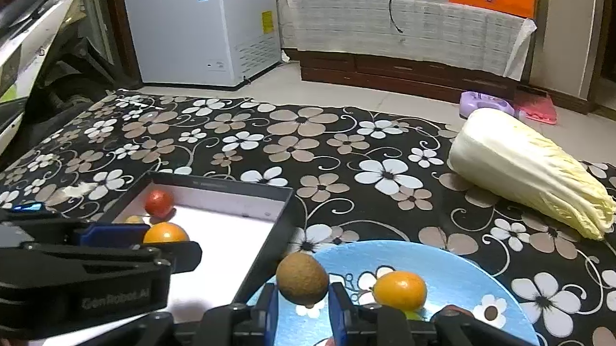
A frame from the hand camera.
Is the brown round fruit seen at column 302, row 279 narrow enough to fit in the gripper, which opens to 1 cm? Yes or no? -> No
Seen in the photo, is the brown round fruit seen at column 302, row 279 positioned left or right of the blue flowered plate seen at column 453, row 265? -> Left
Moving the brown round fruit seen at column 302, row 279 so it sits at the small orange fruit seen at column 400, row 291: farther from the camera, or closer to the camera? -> Farther
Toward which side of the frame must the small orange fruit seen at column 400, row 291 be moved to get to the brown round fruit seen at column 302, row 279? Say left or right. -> Left
